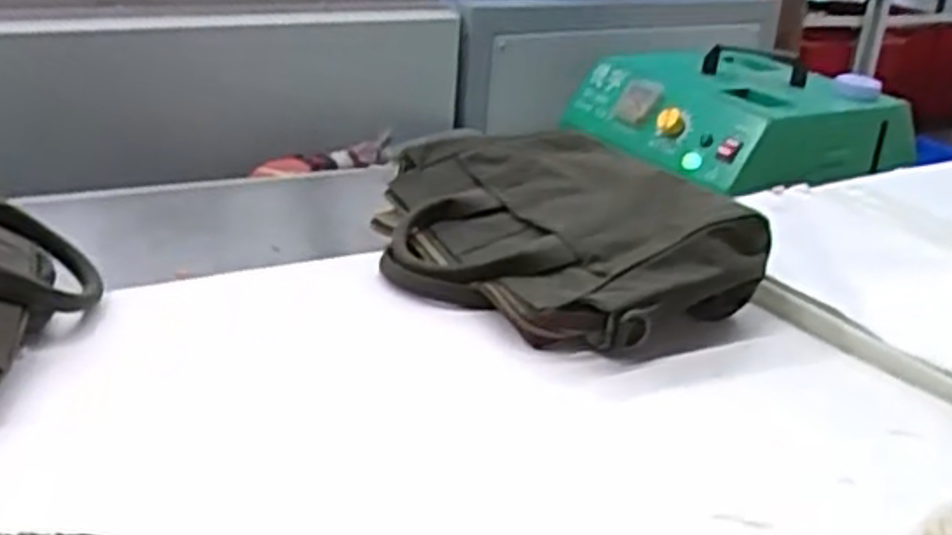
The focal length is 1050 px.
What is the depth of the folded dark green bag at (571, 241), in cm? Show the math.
Edge pixels: (399, 154), (746, 303)
True size ≈ 28.6 cm
Apparent size = √((746 - 399)² + (303 - 154)²) = 378 px
Depth = focal length × true size / apparent size = 1050 × 28.6 / 378 = 79.4 cm
